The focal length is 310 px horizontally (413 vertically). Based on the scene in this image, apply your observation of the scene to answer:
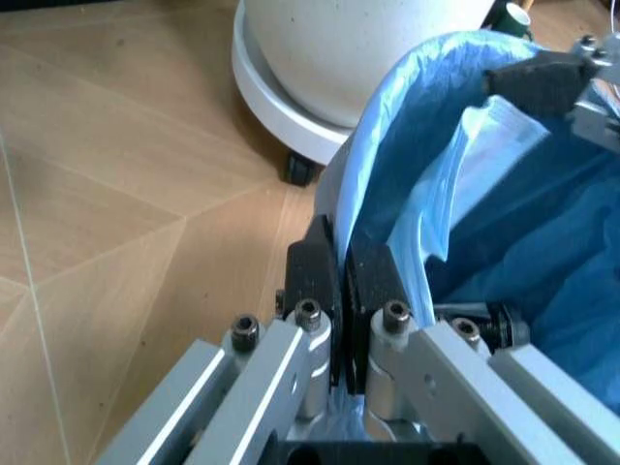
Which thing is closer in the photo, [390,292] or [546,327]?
[390,292]

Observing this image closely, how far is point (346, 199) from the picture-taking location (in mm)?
116

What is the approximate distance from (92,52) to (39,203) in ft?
0.865

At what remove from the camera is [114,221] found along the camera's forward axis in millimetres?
457

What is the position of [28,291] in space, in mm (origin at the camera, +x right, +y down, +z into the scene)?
(-356, 53, 391)

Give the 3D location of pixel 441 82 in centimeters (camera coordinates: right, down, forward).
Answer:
(7.3, -6.3, 17.1)

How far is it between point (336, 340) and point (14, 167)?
1.879 ft

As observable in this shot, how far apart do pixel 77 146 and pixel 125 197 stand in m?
0.107

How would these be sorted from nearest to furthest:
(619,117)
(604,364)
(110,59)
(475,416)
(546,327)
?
(475,416) → (619,117) → (604,364) → (546,327) → (110,59)

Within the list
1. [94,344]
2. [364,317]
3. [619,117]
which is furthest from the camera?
[94,344]

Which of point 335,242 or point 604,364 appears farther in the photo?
point 604,364

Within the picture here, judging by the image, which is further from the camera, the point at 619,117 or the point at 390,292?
the point at 619,117

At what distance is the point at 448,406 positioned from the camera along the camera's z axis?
6.8 centimetres

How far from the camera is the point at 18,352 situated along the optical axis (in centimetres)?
36.3

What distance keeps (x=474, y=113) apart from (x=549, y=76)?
0.038 meters

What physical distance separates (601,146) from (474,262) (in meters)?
0.096

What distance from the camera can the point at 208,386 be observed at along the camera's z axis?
0.079m

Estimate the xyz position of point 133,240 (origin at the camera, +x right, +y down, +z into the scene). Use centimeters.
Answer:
(-25.6, 0.6, 45.3)

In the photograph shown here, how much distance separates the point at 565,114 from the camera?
0.599 feet

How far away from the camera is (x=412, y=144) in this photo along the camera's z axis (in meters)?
0.194

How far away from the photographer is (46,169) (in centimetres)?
46.3

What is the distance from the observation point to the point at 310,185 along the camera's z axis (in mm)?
580

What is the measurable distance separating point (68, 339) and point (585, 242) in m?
0.521
